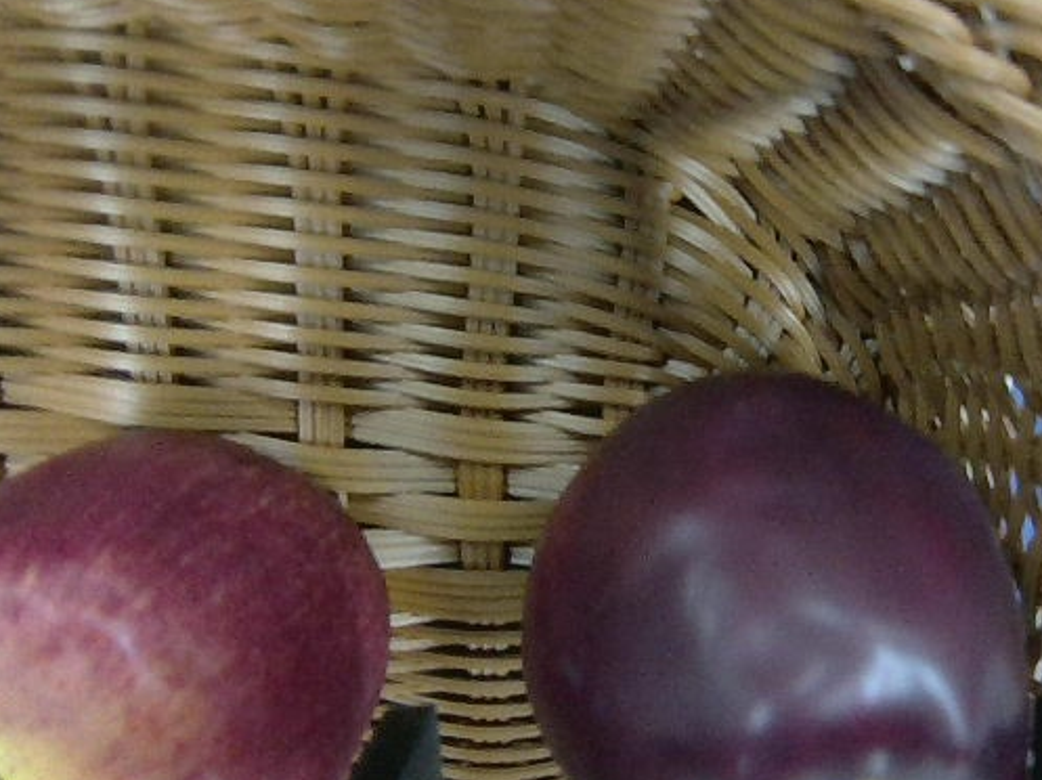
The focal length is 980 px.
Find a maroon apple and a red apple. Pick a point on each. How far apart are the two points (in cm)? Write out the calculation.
Maroon apple: at (776, 627), depth ≈ 12.8 cm
Red apple: at (185, 600), depth ≈ 13.3 cm
Offset in the image plane ≈ 8.0 cm
Depth offset = 13.3 - 12.8 = 0.5 cm
Straight-line distance = √(offset in the image plane² + depth offset²) = √(8.0² + 0.5²) = 8.0 cm
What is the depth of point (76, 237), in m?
0.171
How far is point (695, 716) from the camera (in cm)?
12.8
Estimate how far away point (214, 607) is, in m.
0.135
